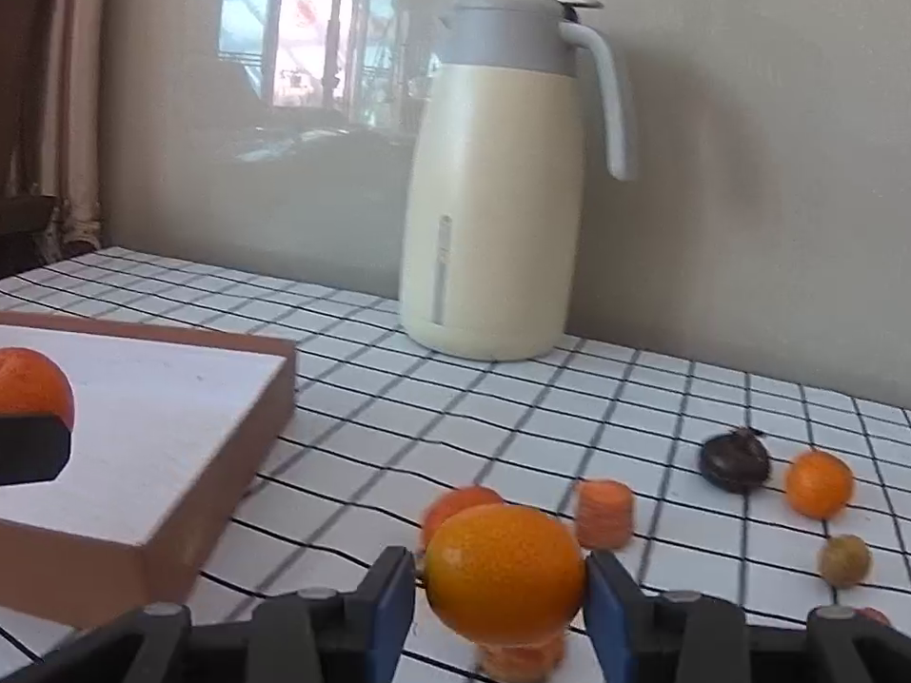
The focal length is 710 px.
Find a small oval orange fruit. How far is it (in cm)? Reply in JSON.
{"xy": [504, 574], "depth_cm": 13.2}
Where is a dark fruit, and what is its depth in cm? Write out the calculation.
Location: (736, 462)
Edges: (724, 433), (744, 492)
Apparent size = √((744 − 724)² + (492 − 433)²) = 62 px
Actual size ≈ 3.5 cm
Distance = focal length × actual size ÷ apparent size = 710 × 3.5 ÷ 62 = 40.1 cm
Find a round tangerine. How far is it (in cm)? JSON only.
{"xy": [6, 380], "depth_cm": 16.9}
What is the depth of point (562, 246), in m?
0.525
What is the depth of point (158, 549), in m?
0.225
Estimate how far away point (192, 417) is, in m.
0.391
